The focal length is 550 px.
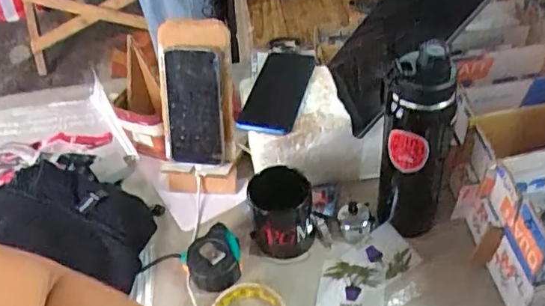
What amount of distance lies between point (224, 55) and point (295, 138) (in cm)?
15.5

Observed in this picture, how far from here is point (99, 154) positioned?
36.69 inches

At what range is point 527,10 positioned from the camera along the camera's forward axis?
2.834ft

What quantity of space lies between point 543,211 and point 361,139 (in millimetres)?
251

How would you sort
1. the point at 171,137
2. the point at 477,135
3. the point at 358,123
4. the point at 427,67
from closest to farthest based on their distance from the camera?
the point at 427,67, the point at 477,135, the point at 358,123, the point at 171,137

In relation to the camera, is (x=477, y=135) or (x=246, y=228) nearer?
(x=477, y=135)

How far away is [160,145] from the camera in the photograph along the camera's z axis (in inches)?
34.97

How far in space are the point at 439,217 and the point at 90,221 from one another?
488 mm

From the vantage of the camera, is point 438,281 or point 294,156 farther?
point 294,156

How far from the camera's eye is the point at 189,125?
32.18 inches

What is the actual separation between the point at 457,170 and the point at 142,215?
448 millimetres

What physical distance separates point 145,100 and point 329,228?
362 millimetres

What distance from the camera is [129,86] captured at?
0.907 m

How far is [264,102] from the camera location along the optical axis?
88.3 cm

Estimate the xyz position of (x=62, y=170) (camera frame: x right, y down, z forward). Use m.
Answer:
(-0.326, 0.028, 0.863)

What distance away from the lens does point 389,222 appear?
29.97 inches

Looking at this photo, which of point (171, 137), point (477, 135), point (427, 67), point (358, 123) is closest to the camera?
point (427, 67)

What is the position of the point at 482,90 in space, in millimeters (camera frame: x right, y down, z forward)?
(281, -84, 732)

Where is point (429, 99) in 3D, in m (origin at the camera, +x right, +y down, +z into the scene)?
(0.169, -0.057, 0.589)

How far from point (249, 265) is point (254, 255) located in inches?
0.70

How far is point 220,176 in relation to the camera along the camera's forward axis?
81.4cm

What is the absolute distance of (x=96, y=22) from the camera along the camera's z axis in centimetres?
272.6

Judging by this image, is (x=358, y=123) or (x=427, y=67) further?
(x=358, y=123)
